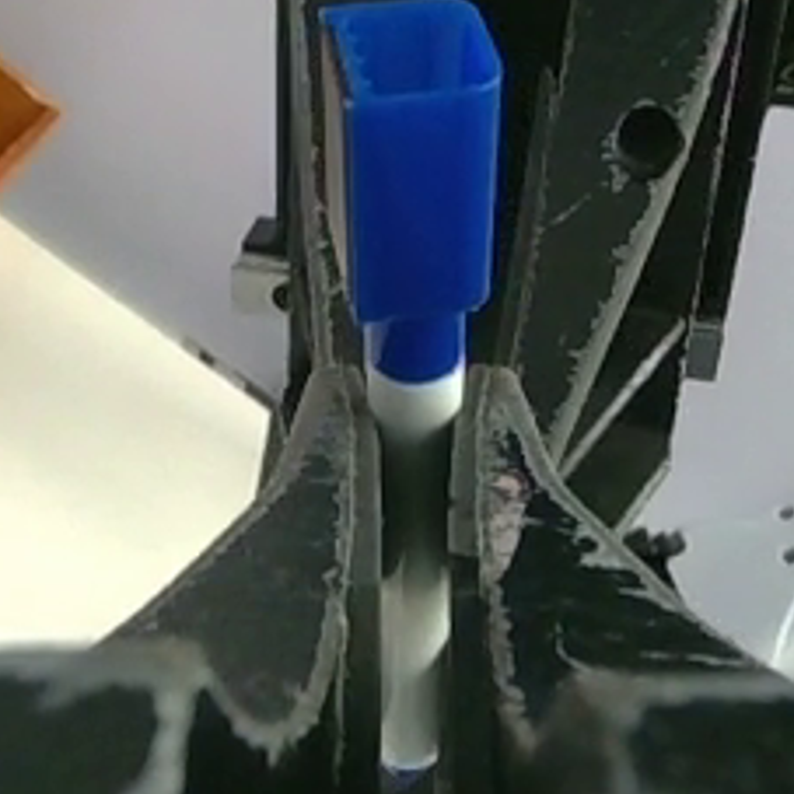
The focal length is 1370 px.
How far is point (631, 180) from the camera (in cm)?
16.6
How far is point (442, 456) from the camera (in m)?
0.125
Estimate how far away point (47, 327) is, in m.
0.585
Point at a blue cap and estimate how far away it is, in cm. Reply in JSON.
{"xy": [410, 64], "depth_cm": 11.0}
